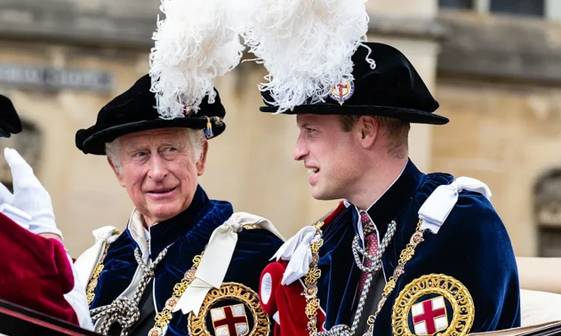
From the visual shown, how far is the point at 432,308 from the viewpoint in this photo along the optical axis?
6568mm

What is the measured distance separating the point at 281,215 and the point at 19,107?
2297mm

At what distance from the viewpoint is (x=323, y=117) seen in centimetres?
723

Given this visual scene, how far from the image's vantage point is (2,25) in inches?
758

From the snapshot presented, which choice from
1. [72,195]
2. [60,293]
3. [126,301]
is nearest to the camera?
[60,293]

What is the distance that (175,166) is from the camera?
27.1 ft

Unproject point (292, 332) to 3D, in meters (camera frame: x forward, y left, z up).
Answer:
(7.26, -0.04, -0.50)

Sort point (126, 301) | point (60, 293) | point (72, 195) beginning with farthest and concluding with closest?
point (72, 195), point (126, 301), point (60, 293)

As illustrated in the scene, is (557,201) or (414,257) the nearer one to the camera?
(414,257)

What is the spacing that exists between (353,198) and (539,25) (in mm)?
14416

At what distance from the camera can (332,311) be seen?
714cm

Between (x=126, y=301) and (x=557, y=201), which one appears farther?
(x=557, y=201)

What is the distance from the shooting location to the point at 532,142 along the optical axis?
21.1 m

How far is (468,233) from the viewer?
6670 mm

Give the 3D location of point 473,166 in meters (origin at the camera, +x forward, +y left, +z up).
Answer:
(20.80, -1.66, 0.01)

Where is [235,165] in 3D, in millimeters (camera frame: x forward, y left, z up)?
(19452, 366, 18)

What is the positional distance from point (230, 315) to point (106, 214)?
11.2 meters

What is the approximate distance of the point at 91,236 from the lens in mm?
19012

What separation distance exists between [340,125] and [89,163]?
39.7 ft

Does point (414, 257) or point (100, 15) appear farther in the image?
point (100, 15)

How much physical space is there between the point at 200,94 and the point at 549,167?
1289 cm

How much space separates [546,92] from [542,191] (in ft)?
3.01

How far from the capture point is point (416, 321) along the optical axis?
6.59 metres
